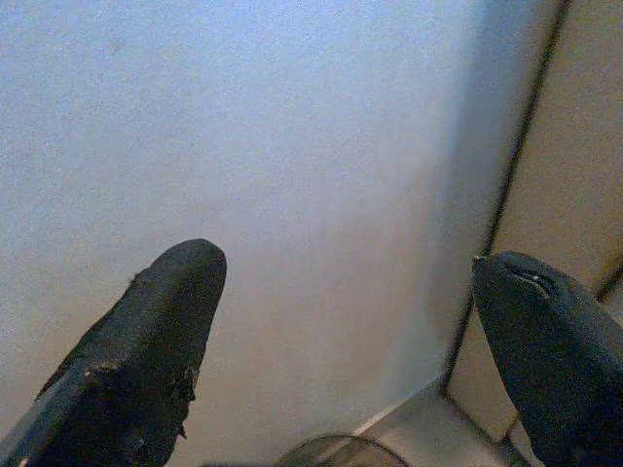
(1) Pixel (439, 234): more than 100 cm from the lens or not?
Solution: No
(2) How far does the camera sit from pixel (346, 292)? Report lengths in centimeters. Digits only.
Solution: 46.7
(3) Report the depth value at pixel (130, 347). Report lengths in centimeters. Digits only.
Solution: 6.1
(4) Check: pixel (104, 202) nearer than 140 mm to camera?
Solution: No
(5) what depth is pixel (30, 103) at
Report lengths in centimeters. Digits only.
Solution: 20.5
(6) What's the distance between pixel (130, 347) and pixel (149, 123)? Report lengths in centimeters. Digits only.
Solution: 21.2
